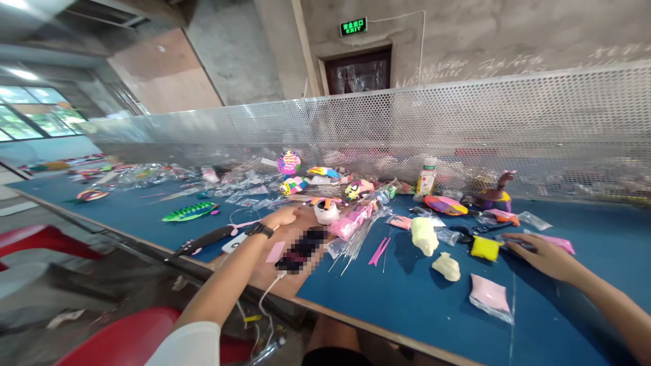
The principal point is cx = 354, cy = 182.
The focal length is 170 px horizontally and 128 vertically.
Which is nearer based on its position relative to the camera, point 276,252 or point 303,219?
point 276,252

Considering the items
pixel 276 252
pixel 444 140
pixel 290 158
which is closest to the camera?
pixel 276 252

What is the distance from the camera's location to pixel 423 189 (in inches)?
26.25

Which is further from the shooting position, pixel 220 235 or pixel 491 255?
pixel 220 235

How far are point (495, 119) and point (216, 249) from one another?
112.9 centimetres

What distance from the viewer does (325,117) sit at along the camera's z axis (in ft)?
2.188

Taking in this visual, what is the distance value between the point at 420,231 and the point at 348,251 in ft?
0.642

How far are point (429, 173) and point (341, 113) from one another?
0.465 meters

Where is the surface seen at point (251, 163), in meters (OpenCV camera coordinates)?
(-0.592, -0.146, 0.956)

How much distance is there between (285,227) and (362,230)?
0.862 feet

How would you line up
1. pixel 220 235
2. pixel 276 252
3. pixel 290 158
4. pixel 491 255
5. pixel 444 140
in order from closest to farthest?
pixel 491 255
pixel 276 252
pixel 220 235
pixel 444 140
pixel 290 158

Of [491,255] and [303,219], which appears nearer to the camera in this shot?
[491,255]

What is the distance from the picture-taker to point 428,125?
0.669 meters

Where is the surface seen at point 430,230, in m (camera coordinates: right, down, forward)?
(0.190, 0.162, 0.416)

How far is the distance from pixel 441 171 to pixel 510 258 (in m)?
0.465

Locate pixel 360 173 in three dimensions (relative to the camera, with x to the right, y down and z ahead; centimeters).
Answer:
(2.7, -5.3, 78.7)

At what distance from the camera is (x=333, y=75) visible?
229.9 centimetres

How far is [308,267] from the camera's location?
1.362ft

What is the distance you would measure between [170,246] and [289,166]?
54.6 centimetres

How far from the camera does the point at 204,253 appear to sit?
476mm

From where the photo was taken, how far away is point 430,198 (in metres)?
0.610

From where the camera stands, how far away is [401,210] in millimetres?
591

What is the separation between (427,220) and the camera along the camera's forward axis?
1.486 feet
